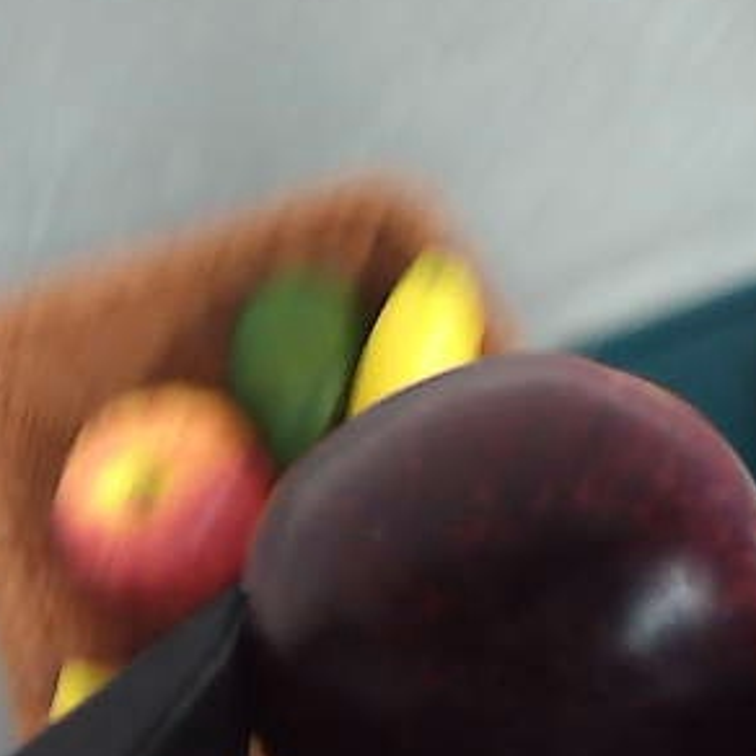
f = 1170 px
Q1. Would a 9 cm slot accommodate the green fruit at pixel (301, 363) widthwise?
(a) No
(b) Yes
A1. (b)

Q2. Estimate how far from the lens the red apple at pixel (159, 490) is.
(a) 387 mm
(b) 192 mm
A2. (a)

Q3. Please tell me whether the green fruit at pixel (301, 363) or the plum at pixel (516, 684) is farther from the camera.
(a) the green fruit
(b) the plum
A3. (a)

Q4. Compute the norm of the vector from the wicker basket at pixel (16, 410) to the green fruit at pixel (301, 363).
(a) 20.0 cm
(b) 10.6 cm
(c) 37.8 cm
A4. (b)

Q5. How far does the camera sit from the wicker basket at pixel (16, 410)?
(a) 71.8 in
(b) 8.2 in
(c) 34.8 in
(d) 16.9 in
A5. (d)

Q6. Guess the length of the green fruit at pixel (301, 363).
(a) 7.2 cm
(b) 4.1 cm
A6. (a)

